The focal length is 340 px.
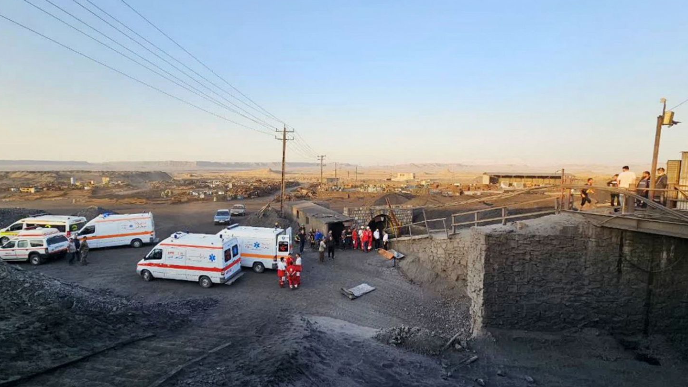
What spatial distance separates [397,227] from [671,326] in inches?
552

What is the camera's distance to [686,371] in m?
10.6

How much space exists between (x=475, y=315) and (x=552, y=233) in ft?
12.9

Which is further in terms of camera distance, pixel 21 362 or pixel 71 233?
pixel 71 233

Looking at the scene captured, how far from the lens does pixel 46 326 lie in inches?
362

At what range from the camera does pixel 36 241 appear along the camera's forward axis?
716 inches

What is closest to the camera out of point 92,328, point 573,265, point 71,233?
point 92,328

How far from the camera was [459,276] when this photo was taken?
1634 cm

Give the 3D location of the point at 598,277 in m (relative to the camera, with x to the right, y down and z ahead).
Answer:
(8.47, 2.80, 11.44)

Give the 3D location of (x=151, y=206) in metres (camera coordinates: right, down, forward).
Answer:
(-25.27, 1.77, 44.83)

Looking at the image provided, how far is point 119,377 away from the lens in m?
7.75

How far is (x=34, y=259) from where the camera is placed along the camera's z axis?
18.3 m

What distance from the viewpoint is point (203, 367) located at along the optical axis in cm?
829

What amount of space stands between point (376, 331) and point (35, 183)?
97.0 meters

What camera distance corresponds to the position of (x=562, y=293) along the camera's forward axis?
1164 cm

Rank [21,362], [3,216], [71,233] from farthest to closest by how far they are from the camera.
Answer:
1. [3,216]
2. [71,233]
3. [21,362]

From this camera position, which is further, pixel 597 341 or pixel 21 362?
pixel 597 341

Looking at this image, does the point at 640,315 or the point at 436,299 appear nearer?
the point at 640,315

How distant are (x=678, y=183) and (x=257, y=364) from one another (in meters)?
18.0

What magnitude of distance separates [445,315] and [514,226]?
4814 mm

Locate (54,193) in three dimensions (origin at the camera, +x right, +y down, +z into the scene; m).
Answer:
(-45.69, 0.08, 53.67)

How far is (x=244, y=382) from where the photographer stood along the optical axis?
6.96m

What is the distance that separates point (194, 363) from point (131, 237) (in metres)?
17.3
